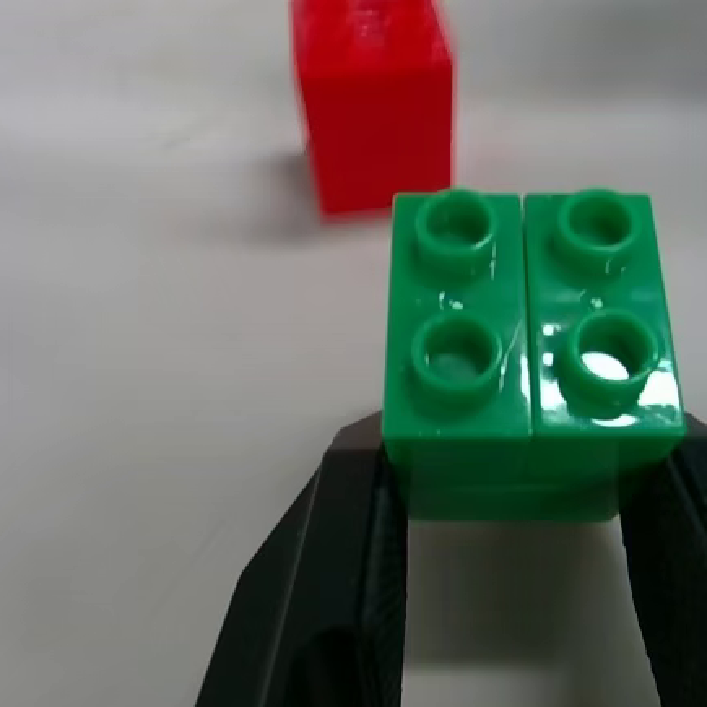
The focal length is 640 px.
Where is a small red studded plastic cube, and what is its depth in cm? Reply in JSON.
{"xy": [373, 57], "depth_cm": 12.2}
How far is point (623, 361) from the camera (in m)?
0.076
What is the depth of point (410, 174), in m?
0.138
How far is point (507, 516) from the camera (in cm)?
8.7
